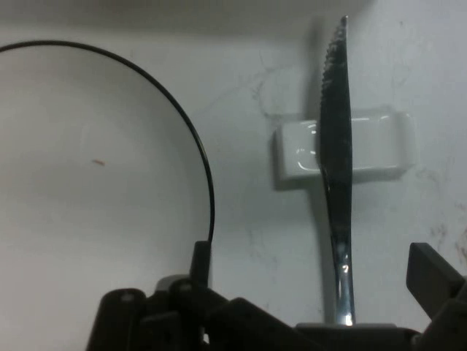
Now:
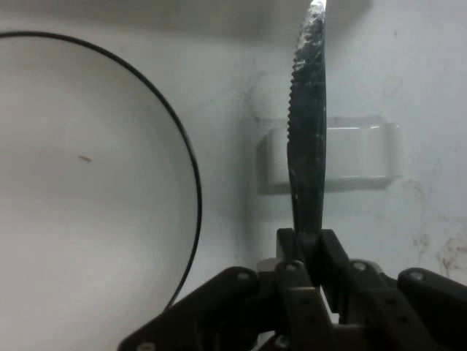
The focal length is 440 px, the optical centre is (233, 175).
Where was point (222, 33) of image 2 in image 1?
[228, 32]
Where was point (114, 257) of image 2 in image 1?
[130, 258]
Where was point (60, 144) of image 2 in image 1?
[73, 149]
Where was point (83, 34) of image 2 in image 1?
[91, 40]
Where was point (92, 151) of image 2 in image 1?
[105, 154]
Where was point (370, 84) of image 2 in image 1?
[378, 75]
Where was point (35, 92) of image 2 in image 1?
[47, 99]
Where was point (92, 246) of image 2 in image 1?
[108, 248]
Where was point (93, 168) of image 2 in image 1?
[107, 171]
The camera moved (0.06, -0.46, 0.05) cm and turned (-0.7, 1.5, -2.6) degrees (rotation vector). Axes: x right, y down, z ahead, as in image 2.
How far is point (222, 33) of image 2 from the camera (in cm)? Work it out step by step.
In image 1: (228, 32)
Lens distortion: small
Without the rotation = (228, 32) rotated by (0.7, -1.5, 2.6) degrees = (223, 26)
Parallax in y = 26 - 33 = -7 px, too small to triangulate
Depth ~ 25.1 cm
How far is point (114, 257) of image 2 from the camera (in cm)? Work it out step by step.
In image 1: (130, 258)
Lens distortion: small
Without the rotation = (130, 258) rotated by (0.7, -1.5, 2.6) degrees = (114, 248)
Parallax in y = 248 - 257 = -9 px, too small to triangulate
Depth ~ 23.9 cm
